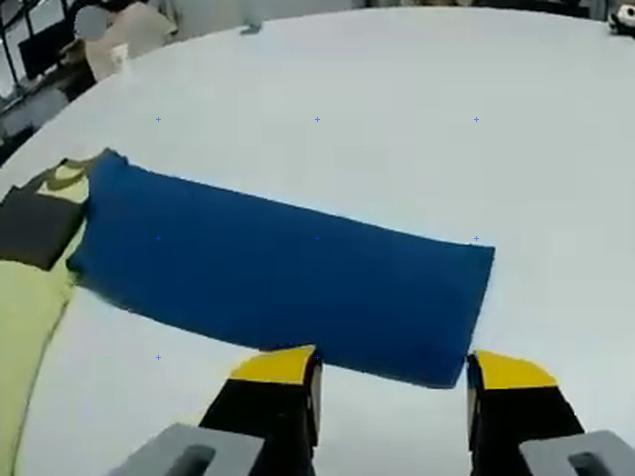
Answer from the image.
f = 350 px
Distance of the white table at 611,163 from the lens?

21.6 centimeters

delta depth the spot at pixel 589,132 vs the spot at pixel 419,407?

11.1 centimeters

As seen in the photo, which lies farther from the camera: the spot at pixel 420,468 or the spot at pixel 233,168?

the spot at pixel 233,168

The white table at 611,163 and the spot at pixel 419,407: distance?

26.2 centimeters

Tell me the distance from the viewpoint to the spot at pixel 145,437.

15.1 centimeters

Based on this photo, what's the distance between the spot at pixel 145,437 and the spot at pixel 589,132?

43.3 centimeters

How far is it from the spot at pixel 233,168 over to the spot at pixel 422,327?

22.5 centimeters

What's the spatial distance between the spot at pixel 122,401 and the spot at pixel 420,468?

16.5 centimeters

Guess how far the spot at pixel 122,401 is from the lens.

16.7 centimeters

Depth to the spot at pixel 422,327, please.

16.7 centimeters

